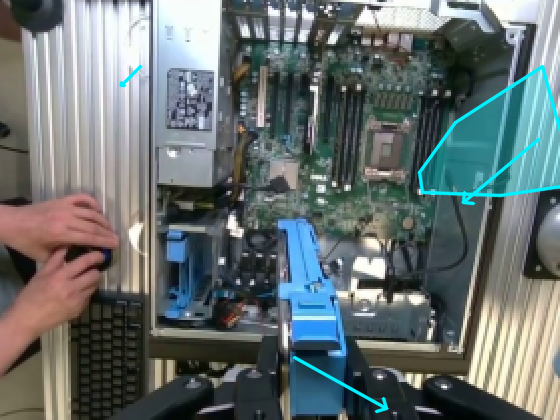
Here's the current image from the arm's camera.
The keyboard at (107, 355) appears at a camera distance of 600 mm.
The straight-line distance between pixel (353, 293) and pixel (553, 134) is 423 mm.
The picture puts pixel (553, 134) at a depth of 570 mm.
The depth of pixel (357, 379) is 103 mm.
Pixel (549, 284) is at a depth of 622 mm.
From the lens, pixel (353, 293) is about 510 mm away.
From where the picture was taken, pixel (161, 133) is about 402 mm away.
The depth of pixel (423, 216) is 573 mm.
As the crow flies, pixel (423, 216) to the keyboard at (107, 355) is 583 mm.
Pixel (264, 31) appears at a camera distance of 482 mm.
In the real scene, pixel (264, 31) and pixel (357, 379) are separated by 481 mm, point to point.
